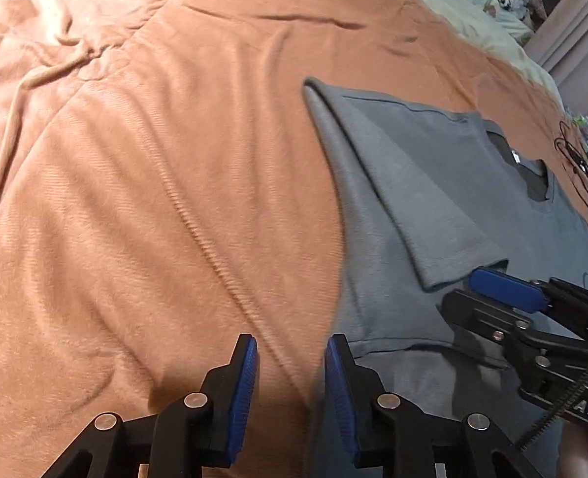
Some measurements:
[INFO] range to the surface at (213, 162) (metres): 0.172
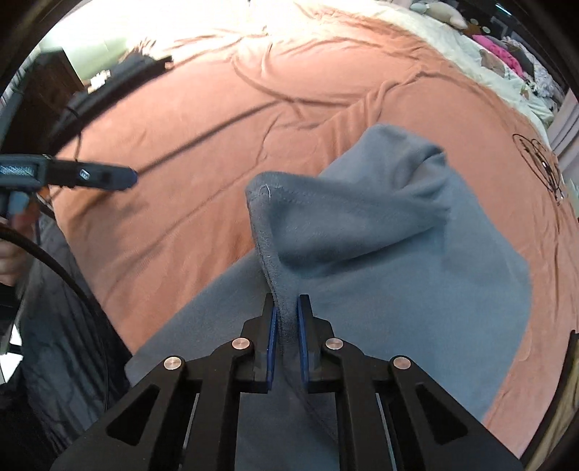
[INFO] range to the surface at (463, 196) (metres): 0.188
